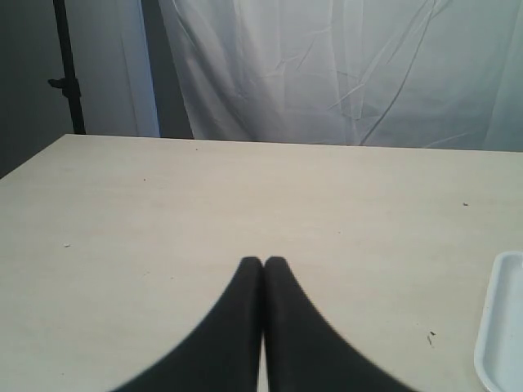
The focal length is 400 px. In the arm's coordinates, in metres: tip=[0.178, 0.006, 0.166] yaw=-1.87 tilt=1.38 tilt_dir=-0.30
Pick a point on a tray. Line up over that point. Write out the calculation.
Tray: pixel (498, 353)
Spot straight below the gripper: below the picture
Error right in the picture ≈ 0.184 m
Error up in the picture ≈ 0.110 m
Picture right, in the arm's axes = (cos(yaw), sin(yaw)) = (cos(-1.87), sin(-1.87)) = (-0.295, -0.956)
Picture up, in the arm's axes = (-sin(yaw), cos(yaw)) = (0.956, -0.295)
Move = error right * picture right + error up * picture up = 0.184 * (-0.295, -0.956) + 0.110 * (0.956, -0.295) = (0.051, -0.208) m
Goal = tip + move = (0.178, 0.006) + (0.051, -0.208) = (0.229, -0.202) m
Length of the move = sqrt(0.051^2 + (-0.208)^2) = 0.214 m
Already lined up (within 0.02 m)? 0.214 >= 0.02, so no
